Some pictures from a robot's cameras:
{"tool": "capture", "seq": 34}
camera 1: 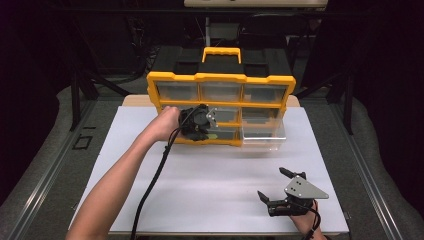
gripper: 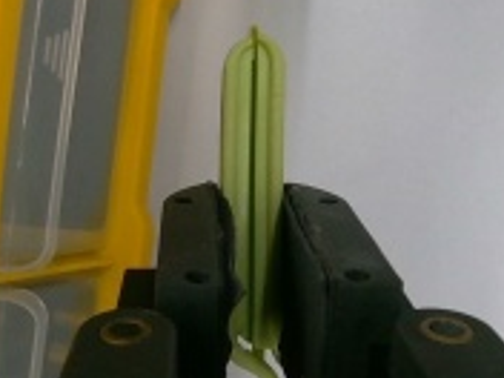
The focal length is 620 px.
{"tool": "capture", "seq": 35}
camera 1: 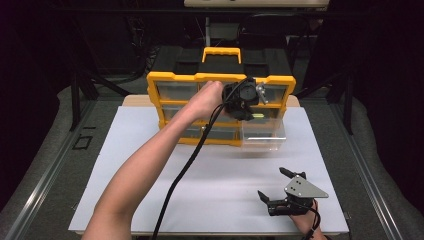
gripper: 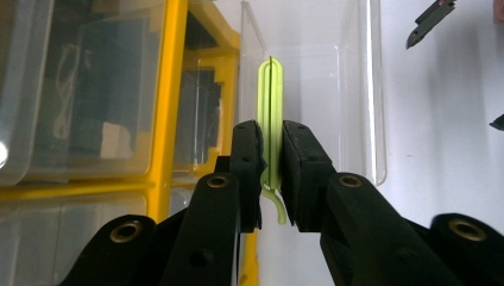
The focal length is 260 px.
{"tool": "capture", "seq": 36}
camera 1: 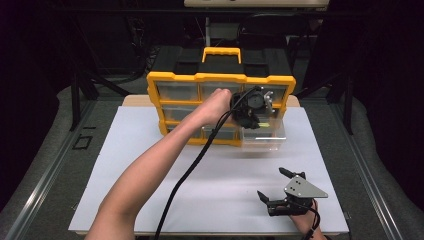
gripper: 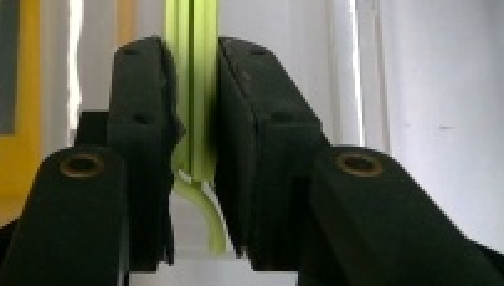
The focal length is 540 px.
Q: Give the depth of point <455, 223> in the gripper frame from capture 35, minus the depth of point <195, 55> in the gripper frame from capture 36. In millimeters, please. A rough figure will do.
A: -35
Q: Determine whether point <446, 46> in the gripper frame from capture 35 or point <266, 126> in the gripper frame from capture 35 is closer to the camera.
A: point <266, 126> in the gripper frame from capture 35
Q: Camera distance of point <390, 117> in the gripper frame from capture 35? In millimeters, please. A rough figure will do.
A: 309
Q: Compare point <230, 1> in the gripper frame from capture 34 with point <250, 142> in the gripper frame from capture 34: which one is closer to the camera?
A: point <250, 142> in the gripper frame from capture 34
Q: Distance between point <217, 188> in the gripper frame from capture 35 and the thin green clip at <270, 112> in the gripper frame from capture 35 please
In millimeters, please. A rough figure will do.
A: 37
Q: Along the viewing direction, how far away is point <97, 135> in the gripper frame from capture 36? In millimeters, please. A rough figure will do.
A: 90
